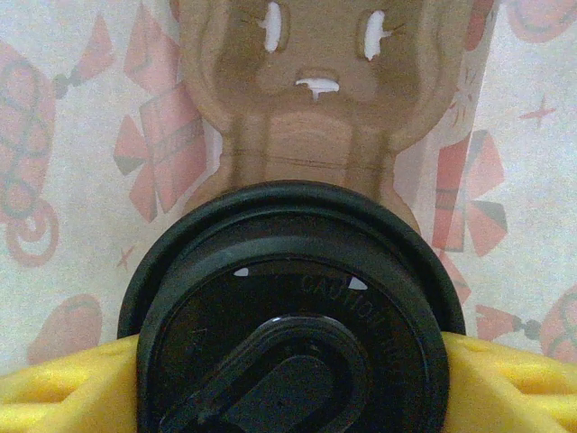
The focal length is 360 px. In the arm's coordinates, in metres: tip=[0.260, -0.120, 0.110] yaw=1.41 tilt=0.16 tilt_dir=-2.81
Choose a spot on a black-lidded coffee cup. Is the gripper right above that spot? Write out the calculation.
Black-lidded coffee cup: pixel (288, 298)
Spot straight below the gripper: (294, 348)
Gap right in the image ≈ 0.000 m
Gap up in the image ≈ 0.022 m
Image right, in the arm's axes = (cos(yaw), sin(yaw)) = (cos(1.41), sin(1.41)) = (0.160, 0.987)
Image up, in the arm's axes = (-sin(yaw), cos(yaw)) = (-0.987, 0.160)
Move = gap right * image right + gap up * image up = 0.000 * (0.160, 0.987) + 0.022 * (-0.987, 0.160) = (-0.022, 0.004) m
Goal = tip + move = (0.260, -0.120) + (-0.022, 0.004) = (0.238, -0.116) m
Distance to move = sqrt((-0.022)^2 + 0.004^2) = 0.022 m
Lined up (within 0.02 m)? 0.022 >= 0.02, so no
